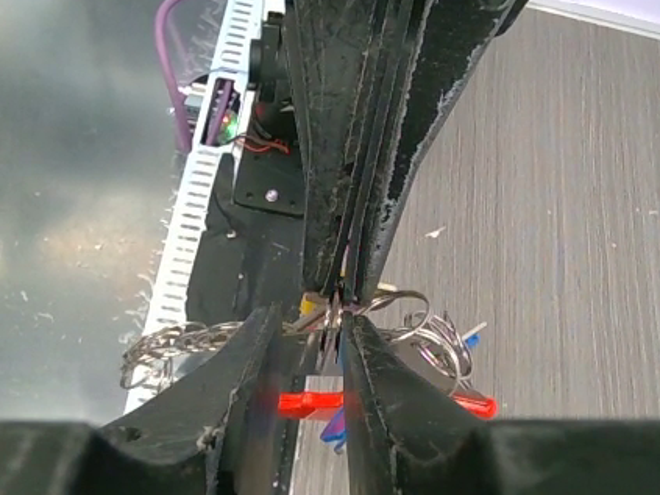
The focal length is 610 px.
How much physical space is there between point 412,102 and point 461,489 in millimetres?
86

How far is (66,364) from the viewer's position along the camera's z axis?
47.8cm

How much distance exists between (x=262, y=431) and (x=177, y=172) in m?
0.475

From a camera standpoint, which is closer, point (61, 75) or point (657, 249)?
point (61, 75)

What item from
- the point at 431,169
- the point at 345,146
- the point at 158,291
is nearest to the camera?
the point at 345,146

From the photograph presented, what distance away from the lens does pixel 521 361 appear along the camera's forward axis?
548 mm

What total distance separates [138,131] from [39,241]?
134 millimetres

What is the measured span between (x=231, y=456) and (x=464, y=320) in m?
0.501

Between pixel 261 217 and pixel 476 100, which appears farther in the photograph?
pixel 476 100

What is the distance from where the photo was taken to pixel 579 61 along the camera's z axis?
2.296 feet

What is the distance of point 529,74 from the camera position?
0.679 meters

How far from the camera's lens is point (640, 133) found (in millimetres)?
674

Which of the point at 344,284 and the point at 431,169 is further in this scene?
the point at 431,169

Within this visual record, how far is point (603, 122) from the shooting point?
671 millimetres

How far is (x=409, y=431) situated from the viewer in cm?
7.6

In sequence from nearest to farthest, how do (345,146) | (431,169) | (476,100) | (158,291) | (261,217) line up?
(345,146) < (158,291) < (261,217) < (431,169) < (476,100)

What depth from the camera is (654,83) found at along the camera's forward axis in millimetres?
707

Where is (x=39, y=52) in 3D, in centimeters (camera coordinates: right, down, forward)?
(-28.0, -18.8, 58.2)

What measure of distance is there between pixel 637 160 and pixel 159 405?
683 mm

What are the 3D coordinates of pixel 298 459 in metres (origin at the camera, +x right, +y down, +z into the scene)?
(-0.025, 0.169, 0.484)

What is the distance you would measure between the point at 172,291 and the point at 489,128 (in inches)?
14.27

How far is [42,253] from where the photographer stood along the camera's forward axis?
1.665ft

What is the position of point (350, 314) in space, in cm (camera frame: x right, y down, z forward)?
(0.5, 1.5, 14.0)
